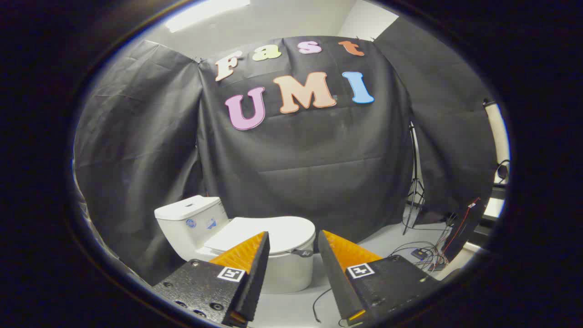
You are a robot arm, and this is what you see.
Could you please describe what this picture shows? A fisheye view shows a gripper with two orange and black fingers in front of a white toilet, with black cloth hung behind it and colourful letters on the cloth.
What depth does the camera see the point near (414,192) at? 88.0 cm
Depth reading at the black cloth wall near (319,159)? 84.4 cm
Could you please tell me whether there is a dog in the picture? No, there is no dog in the picture.
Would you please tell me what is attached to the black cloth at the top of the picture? Those are colourful letters spelling "Fast UMI".
From where this photo was taken, how far away is the surface at (387,243)? 77.9 cm
Check whether the distance from the camera to the surface at (329,97) is below 63 cm. Answer yes or no. no
